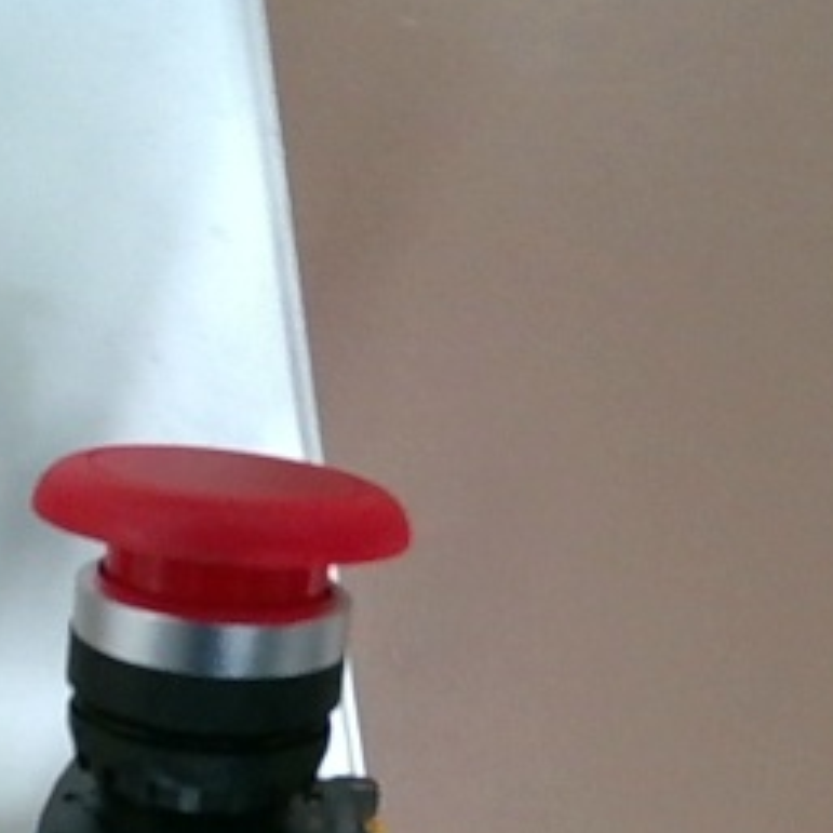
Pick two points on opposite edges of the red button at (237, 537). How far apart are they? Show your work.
Physical size ≈ 3.6 cm
Edges: (41, 513), (388, 557)
Size in pixels = √((388 - 41)² + (557 - 513)²) = 350 px
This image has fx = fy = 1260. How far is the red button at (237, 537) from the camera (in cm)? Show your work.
Depth = focal length × physical size / size in pixels = 1260 × 3.6 / 350 = 13.0 cm
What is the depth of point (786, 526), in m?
0.452
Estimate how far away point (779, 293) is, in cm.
44.7
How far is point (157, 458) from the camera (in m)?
0.142
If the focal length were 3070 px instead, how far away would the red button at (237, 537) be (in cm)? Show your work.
Depth = focal length × physical size / size in pixels = 3070 × 3.6 / 350 = 31.6 cm
